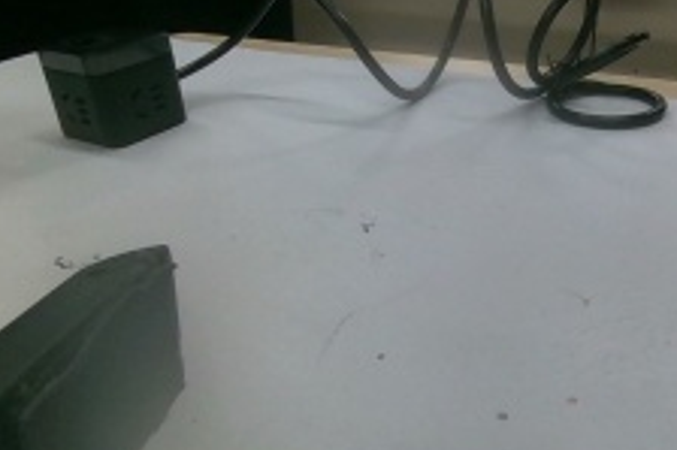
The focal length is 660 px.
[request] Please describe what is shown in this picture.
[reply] The picture shows a pale, marked surface with a dark, block-shaped power outlet and dark cables toward the back, and a dark, angular object at the lower left.
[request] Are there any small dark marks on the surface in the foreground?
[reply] Yes, there are.
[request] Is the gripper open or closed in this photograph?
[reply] It cannot be determined from this view.
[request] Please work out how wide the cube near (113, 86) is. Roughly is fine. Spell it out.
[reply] Three inches
